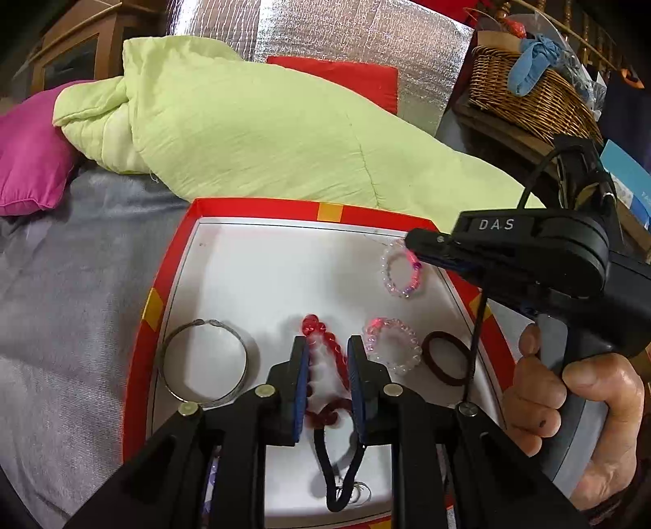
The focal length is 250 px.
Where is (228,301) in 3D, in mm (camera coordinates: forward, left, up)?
(178, 73, -17)

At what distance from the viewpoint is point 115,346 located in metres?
0.130

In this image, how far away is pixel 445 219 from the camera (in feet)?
0.949

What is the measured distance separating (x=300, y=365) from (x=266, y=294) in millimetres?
101

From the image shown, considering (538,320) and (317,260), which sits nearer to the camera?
(538,320)

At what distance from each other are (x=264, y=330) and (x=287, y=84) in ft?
0.805

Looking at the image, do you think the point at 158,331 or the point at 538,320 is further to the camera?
the point at 158,331

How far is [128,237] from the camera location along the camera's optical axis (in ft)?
0.685

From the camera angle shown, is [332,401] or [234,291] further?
[234,291]

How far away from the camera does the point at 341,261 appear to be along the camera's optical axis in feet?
0.758

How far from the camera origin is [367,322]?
0.189 m

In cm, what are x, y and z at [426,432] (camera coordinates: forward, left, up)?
(5.6, -2.8, -4.3)

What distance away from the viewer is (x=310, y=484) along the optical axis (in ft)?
0.347

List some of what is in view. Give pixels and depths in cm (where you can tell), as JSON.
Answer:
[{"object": "light green pillow", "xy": [265, 130], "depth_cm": 20.9}, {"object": "pale pink bead bracelet", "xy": [393, 346]}, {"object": "dark brown hair band", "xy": [446, 358]}, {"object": "wicker basket", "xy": [529, 98]}, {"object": "red cushion", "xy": [354, 81], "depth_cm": 56.9}, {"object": "magenta cushion", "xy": [29, 163]}]

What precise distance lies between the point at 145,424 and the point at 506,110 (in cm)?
85.6

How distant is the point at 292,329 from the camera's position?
0.569 feet

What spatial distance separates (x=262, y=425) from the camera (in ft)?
0.226

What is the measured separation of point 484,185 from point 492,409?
301 mm
